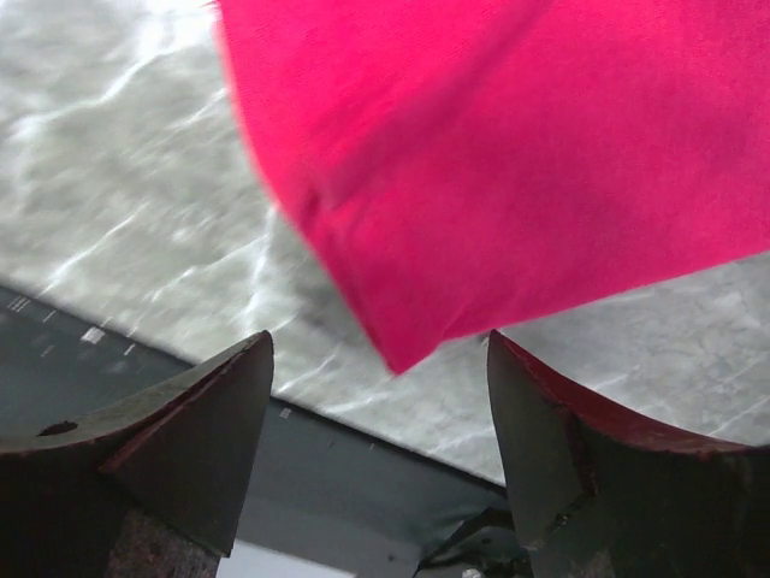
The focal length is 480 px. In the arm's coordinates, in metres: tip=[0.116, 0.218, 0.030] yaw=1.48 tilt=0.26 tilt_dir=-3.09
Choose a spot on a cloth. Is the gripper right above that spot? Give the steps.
Cloth: pixel (487, 163)
Spot straight below the gripper: (381, 309)
Offset right in the image ≈ 0.031 m
Offset up in the image ≈ 0.053 m
Image right, in the arm's axes = (cos(yaw), sin(yaw)) = (cos(1.48), sin(1.48)) = (0.091, 0.996)
Image up, in the arm's axes = (-sin(yaw), cos(yaw)) = (-0.996, 0.091)
Move = offset right * image right + offset up * image up = 0.031 * (0.091, 0.996) + 0.053 * (-0.996, 0.091) = (-0.050, 0.036) m
Target = tip + move = (0.116, 0.218) + (-0.050, 0.036) = (0.066, 0.254) m
Length of the move = sqrt((-0.050)^2 + 0.036^2) = 0.062 m
Lined up (within 0.02 m)? 0.062 >= 0.02, so no
